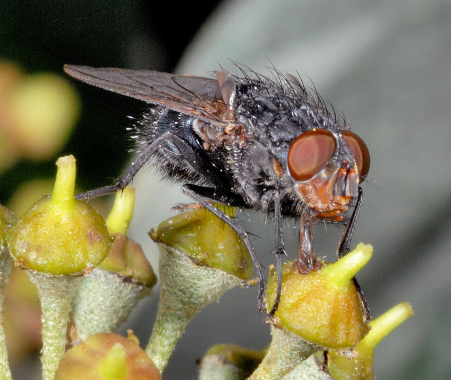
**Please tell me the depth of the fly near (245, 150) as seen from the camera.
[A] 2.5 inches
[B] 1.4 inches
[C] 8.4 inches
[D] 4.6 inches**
B

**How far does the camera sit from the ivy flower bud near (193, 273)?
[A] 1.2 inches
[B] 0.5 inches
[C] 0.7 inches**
A

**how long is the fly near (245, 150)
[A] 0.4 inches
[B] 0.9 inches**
A

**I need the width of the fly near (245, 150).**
0.2 inches.

